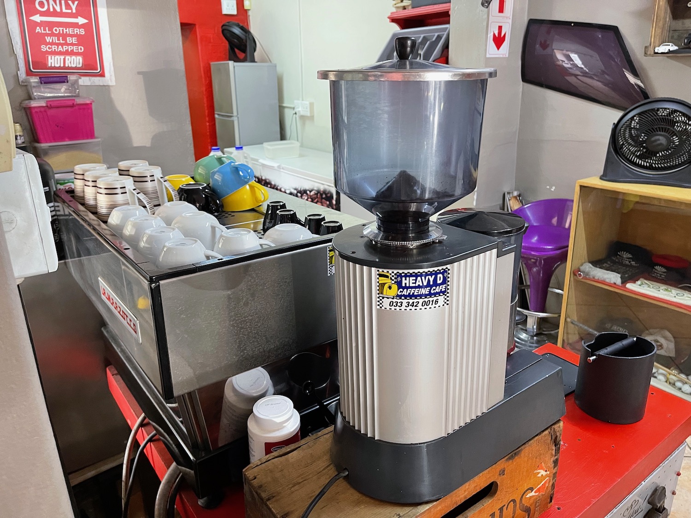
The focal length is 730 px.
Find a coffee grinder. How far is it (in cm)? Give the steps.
Location: (414, 282)
Endpoints: (404, 37), (421, 499)
Span in pixels = sqrt((421 - 404)^2 + (499 - 37)^2) = 462 px
Actual span: about 65.0 cm
Depth = focal length * actual span / span in pixels = 730 * 65.0 / 462 = 102.7 cm
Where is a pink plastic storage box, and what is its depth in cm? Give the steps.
Location: (61, 119)
Endpoints: (27, 114), (92, 121)
Span in pixels = sqrt((92 - 27)^2 + (121 - 114)^2) = 65 px
Actual span: about 17.3 cm
Depth = focal length * actual span / span in pixels = 730 * 17.3 / 65 = 194.3 cm
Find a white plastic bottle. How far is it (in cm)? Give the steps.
Location: (242, 402)
Endpoints: (219, 445), (260, 367)
Span in pixels = sqrt((260 - 219)^2 + (445 - 367)^2) = 88 px
Actual span: about 15.4 cm
Depth = focal length * actual span / span in pixels = 730 * 15.4 / 88 = 127.8 cm
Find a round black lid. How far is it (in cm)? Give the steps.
Location: (484, 222)
Endpoints: (439, 216), (526, 226)
Span in pixels = sqrt((526 - 439)^2 + (226 - 216)^2) = 88 px
Actual span: about 13.4 cm
Depth = focal length * actual span / span in pixels = 730 * 13.4 / 88 = 111.2 cm
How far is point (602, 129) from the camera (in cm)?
253.7
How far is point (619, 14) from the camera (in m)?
2.394
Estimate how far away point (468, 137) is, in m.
1.055
